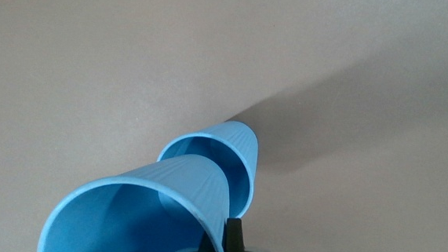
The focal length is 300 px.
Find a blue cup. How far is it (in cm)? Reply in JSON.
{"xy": [113, 222], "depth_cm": 18.0}
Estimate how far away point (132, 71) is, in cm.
34.3
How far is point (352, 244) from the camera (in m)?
0.338
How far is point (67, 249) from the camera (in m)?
0.148
